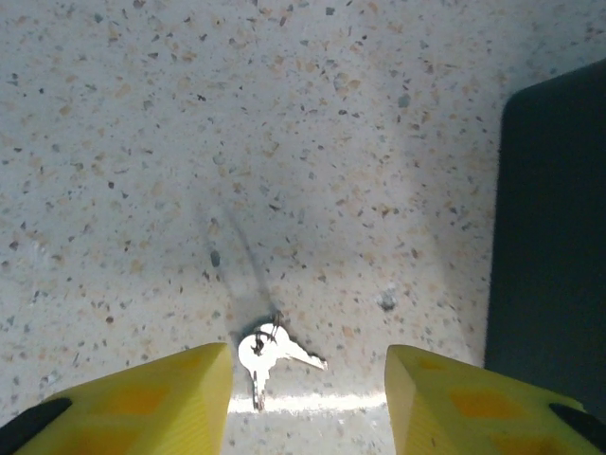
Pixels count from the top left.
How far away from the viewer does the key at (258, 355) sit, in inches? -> Its depth is about 5.2 in.
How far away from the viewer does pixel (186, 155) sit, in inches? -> Its depth is about 4.8 in.
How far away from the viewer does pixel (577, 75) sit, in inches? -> Its depth is about 4.2 in.
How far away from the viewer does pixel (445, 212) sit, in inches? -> Its depth is about 5.3 in.
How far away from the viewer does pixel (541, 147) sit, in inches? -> Its depth is about 4.6 in.
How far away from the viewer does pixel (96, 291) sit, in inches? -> Its depth is about 4.9 in.
